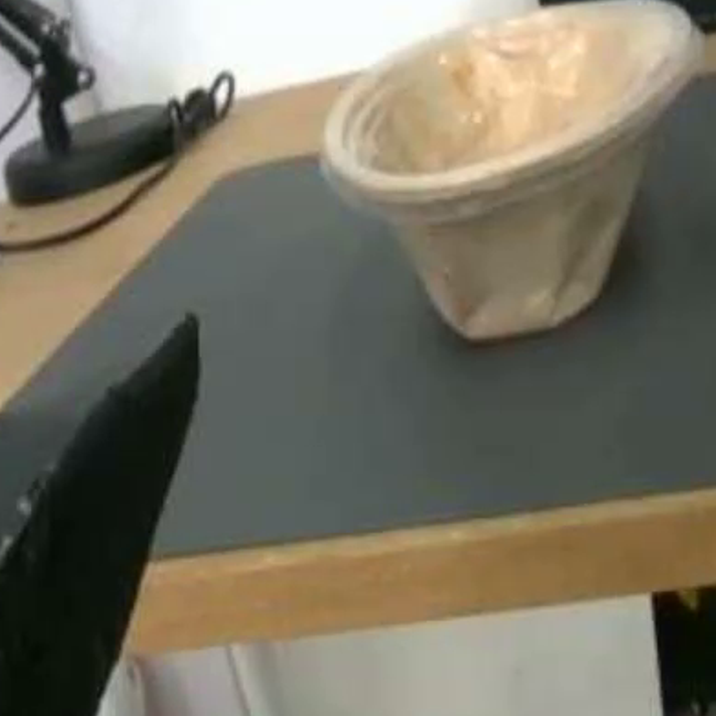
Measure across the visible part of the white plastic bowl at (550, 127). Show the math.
Actual size ≈ 14.1 cm
Edges: (405, 247), (687, 17)
Size in pixels = √((687 − 405)² + (247 − 17)²) = 364 px
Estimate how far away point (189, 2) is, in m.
0.888
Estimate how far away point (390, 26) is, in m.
0.871
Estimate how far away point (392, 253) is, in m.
0.447
